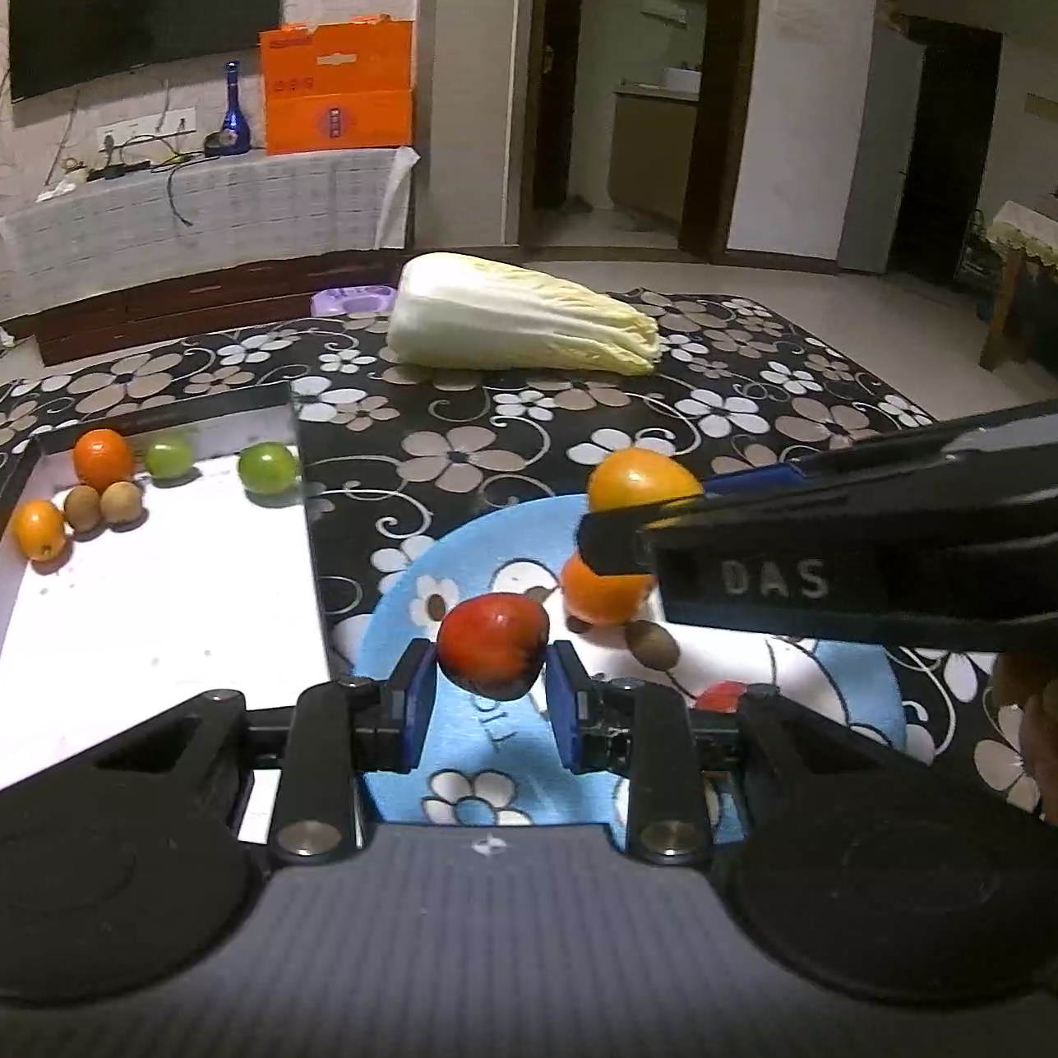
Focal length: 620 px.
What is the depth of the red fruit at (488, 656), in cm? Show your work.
True size ~ 2.7 cm
Edge pixels: (479, 694), (503, 593)
Apparent size = sqrt((503 - 479)**2 + (694 - 593)**2) = 104 px
Depth = focal length * true size / apparent size = 620 * 2.7 / 104 = 16.1 cm
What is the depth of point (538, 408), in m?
0.423
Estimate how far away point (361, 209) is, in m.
1.586
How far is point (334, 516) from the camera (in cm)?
32.2
